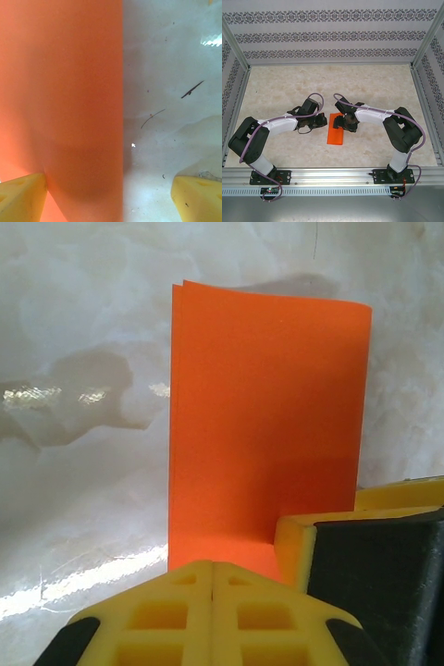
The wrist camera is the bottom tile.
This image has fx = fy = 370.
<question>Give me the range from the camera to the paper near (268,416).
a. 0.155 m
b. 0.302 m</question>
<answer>a</answer>
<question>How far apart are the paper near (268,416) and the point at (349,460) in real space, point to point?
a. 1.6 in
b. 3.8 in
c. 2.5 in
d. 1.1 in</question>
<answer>c</answer>
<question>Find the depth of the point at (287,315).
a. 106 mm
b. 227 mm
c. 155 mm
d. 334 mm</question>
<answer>c</answer>
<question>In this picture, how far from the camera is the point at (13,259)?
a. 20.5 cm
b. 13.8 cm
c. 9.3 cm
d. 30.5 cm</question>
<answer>c</answer>
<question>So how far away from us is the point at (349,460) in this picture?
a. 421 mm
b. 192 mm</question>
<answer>b</answer>
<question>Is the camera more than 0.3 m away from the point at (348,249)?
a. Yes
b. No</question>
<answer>b</answer>
